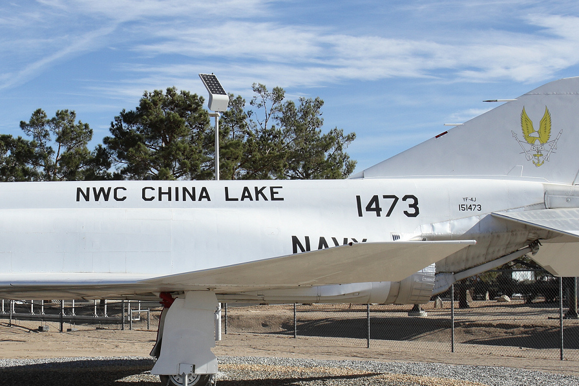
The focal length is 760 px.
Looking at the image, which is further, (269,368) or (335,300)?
(269,368)

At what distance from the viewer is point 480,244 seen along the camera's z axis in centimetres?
1181

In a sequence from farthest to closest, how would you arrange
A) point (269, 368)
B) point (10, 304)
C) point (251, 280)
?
point (10, 304)
point (269, 368)
point (251, 280)

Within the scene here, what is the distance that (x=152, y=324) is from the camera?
2942 centimetres

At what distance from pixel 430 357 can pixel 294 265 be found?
394 inches

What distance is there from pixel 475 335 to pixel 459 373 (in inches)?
471

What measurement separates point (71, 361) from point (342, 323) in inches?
572

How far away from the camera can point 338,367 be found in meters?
15.3

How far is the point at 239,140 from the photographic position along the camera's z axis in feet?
116

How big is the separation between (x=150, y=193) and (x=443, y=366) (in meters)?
7.97

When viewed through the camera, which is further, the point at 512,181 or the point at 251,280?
the point at 512,181

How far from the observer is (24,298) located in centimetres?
1079

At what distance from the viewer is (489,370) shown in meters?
15.4

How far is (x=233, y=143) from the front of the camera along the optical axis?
34605 mm

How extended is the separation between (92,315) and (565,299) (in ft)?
92.7

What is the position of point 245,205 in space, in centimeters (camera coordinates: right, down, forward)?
(-64, 19, 1104)

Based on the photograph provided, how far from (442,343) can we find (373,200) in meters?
13.5

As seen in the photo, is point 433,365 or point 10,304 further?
point 10,304

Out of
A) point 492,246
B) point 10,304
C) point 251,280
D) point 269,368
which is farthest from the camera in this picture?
point 10,304

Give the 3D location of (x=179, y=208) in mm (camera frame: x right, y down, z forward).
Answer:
(-1565, 222, 10748)

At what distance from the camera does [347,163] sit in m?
47.6

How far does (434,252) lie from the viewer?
30.7ft

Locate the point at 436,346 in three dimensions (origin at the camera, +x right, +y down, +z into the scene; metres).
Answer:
(3.98, 4.28, 22.11)
